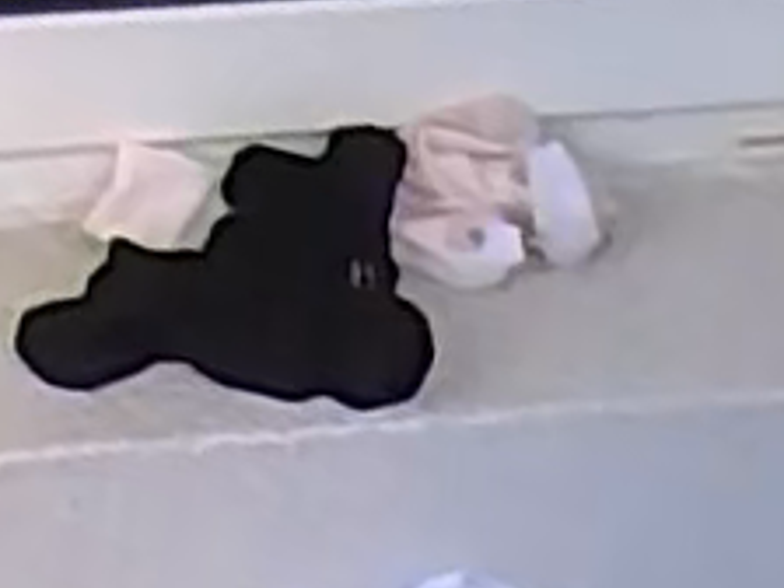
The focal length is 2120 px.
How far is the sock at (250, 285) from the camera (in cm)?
83.7
